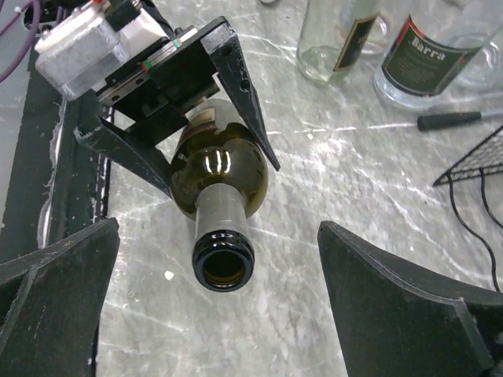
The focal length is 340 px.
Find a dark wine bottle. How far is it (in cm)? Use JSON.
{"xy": [219, 165], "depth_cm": 22.3}
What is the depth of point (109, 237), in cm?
13.9
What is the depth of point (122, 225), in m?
0.394
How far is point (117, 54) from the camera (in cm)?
16.9
